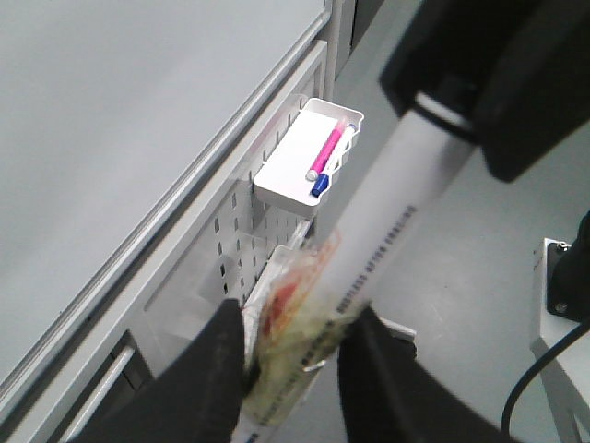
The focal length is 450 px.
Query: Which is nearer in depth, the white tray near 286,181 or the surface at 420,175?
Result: surface at 420,175
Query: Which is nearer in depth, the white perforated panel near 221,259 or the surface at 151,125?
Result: surface at 151,125
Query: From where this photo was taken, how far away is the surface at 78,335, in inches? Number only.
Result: 12.0
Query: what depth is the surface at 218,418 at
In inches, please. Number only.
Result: 2.9
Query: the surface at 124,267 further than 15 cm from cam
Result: yes
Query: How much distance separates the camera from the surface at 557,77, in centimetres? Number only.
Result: 7.4
